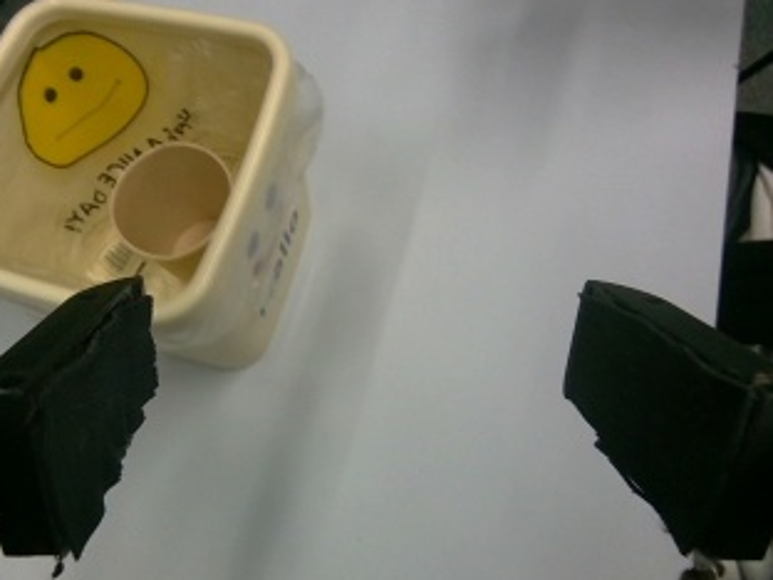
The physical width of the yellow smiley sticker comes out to 75 mm.
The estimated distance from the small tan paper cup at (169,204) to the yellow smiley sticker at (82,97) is 80 mm.
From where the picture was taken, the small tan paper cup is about 350 mm away.
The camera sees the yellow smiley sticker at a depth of 324 mm.
